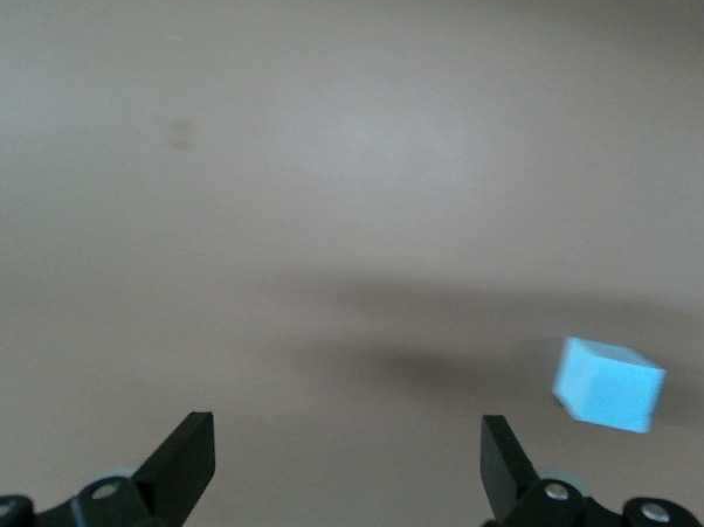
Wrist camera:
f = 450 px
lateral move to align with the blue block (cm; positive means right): 21.3
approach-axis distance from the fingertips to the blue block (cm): 23.0
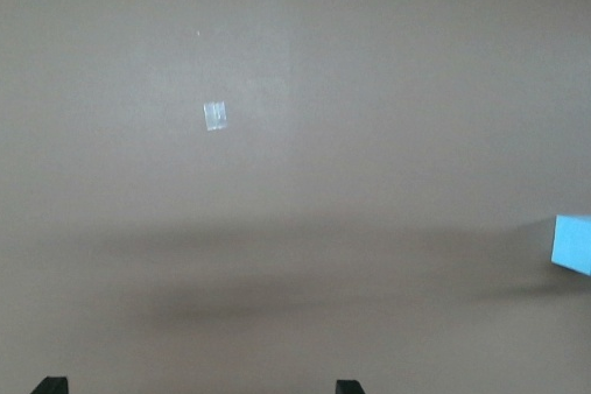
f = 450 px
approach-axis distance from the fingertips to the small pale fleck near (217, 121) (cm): 37.4
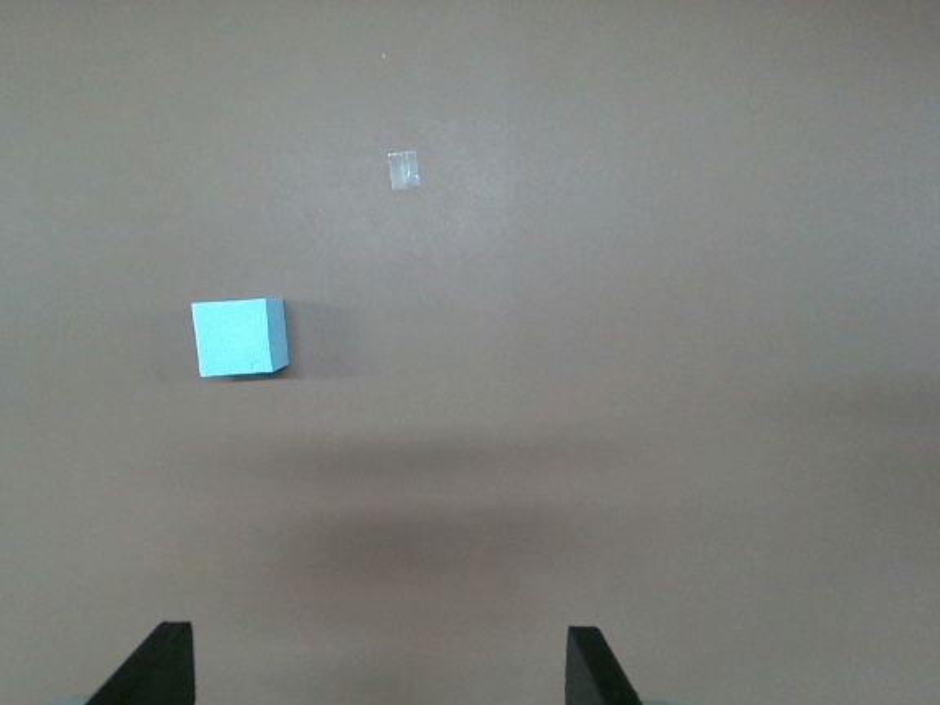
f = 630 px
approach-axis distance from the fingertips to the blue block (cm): 35.3
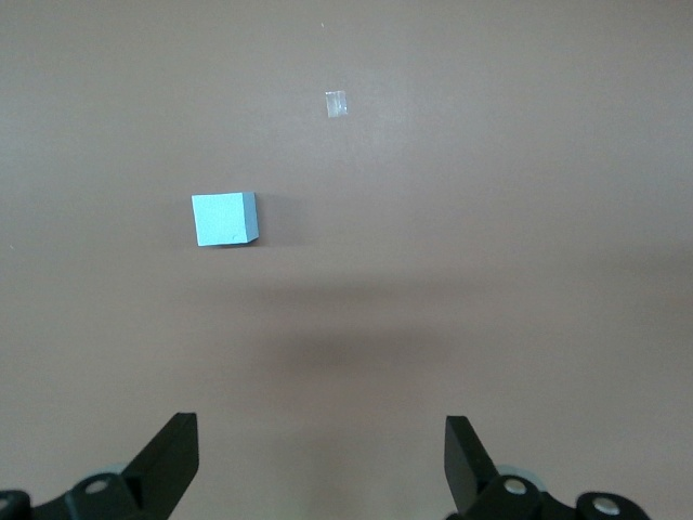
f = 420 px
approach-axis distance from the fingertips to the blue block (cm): 34.1
